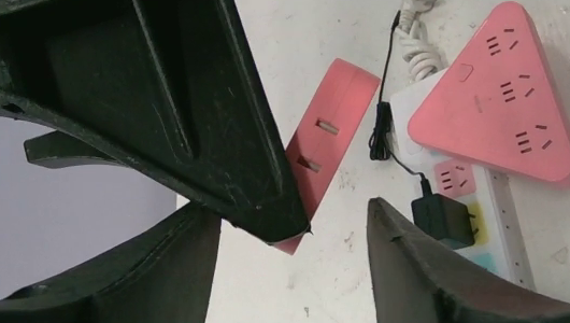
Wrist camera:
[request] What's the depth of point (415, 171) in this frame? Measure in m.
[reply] approx. 0.418 m
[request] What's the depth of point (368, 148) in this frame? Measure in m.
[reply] approx. 0.502 m
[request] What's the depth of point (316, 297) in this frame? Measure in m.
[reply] approx. 0.514 m
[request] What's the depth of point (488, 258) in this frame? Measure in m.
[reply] approx. 0.355 m
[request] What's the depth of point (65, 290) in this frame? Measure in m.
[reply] approx. 0.076 m
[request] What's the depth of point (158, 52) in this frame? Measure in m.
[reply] approx. 0.123 m
